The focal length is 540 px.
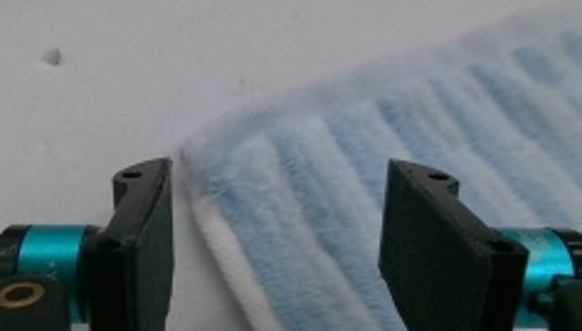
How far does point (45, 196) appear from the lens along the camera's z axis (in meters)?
0.124

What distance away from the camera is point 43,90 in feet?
0.464

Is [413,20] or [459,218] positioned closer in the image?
[459,218]

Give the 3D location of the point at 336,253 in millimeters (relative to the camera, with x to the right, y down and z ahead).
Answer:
(11, 21, 133)

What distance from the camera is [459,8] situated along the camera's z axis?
0.199 metres

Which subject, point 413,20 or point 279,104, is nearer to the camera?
point 279,104

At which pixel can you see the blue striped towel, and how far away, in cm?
(494, 129), 16.8 cm

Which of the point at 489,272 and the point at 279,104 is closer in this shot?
the point at 489,272

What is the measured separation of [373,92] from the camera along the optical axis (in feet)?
0.546

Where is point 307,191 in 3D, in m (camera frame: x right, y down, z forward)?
(0.004, 0.007, 0.141)

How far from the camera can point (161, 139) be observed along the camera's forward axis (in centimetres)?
14.1

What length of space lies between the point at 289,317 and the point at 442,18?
0.406 feet

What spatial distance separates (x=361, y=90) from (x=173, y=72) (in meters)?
0.056

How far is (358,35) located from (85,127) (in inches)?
3.66

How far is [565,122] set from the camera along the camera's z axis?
0.577 ft

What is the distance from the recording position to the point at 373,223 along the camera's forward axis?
0.140 m

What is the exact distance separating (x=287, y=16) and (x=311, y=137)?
0.050 m

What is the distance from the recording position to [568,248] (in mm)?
83
